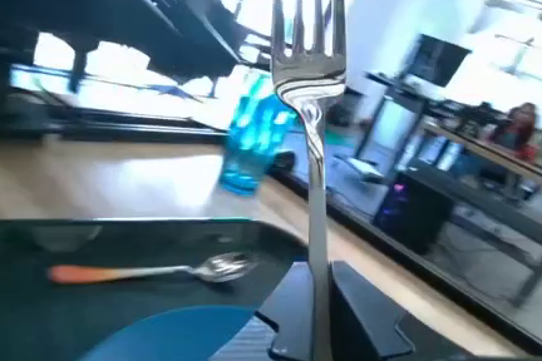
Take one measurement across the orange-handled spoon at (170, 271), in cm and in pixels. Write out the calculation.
Actual size ≈ 17.7 cm
Edge pixels: (52, 280), (256, 265)
Apparent size = √((256 - 52)² + (280 - 265)²) = 205 px
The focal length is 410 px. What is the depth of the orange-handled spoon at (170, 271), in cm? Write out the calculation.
Distance = focal length · actual size / apparent size = 410 · 17.7 / 205 = 35.4 cm
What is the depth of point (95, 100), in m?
0.616
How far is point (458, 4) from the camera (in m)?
4.350
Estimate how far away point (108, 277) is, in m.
0.323
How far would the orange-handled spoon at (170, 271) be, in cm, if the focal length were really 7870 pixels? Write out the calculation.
Distance = focal length · actual size / apparent size = 7870 · 17.7 / 205 = 679.5 cm
